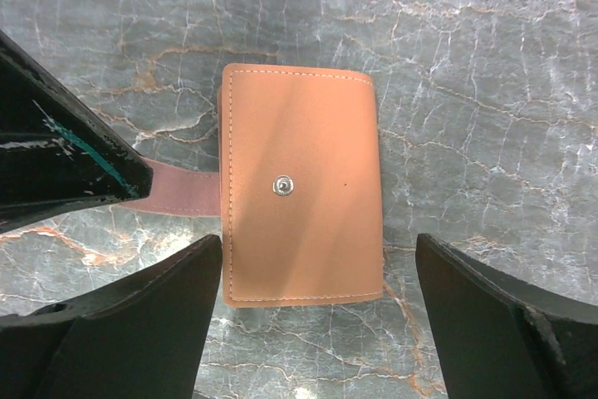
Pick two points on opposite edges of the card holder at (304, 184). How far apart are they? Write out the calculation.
Real size: about 10.4 cm
Edges: (249, 64), (258, 306)
Size in the image = sqrt((258 - 249)^2 + (306 - 64)^2) = 242 px
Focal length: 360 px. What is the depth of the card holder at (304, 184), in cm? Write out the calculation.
Distance from the camera = focal length * real size / size in the image = 360 * 10.4 / 242 = 15.5 cm
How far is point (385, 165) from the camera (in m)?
0.186
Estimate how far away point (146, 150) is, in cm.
17.9
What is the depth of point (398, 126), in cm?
18.8
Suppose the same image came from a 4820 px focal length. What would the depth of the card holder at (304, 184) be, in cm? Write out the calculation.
Distance from the camera = focal length * real size / size in the image = 4820 * 10.4 / 242 = 207.1 cm
